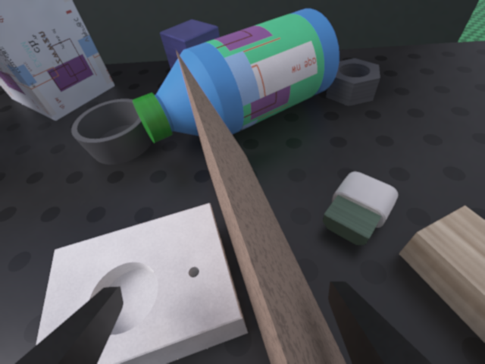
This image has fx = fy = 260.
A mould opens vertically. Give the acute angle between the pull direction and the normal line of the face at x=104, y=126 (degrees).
about 82 deg

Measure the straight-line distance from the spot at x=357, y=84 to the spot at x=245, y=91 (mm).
about 99 mm

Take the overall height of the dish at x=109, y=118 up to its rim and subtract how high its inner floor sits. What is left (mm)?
about 21 mm

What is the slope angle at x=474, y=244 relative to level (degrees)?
about 0 deg

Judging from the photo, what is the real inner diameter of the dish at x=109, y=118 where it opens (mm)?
about 47 mm

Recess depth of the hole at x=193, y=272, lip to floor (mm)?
about 9 mm

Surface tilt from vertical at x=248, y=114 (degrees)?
about 10 deg

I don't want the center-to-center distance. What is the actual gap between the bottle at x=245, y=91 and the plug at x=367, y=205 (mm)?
about 72 mm

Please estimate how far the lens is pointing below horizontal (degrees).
about 49 deg

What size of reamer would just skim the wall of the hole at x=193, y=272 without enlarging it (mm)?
about 5 mm

